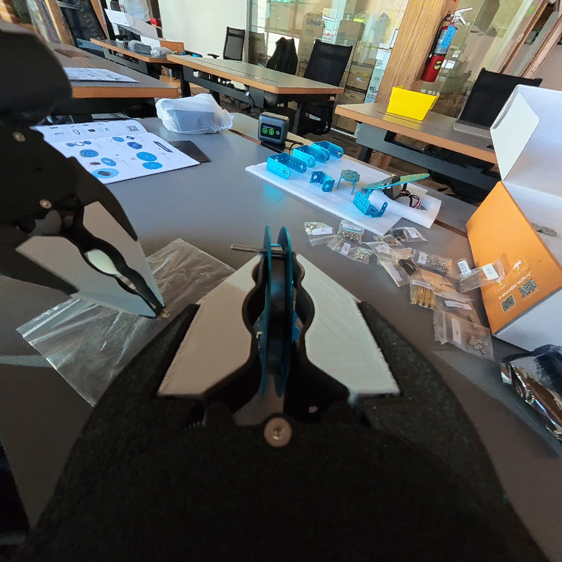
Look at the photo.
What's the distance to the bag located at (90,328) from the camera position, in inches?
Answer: 8.4
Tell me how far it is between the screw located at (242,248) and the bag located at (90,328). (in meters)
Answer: 0.174
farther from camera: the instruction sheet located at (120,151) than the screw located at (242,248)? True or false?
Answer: true
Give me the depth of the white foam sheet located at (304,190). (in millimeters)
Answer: 458
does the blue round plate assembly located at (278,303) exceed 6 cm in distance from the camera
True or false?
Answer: true
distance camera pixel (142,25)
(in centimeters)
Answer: 218.8
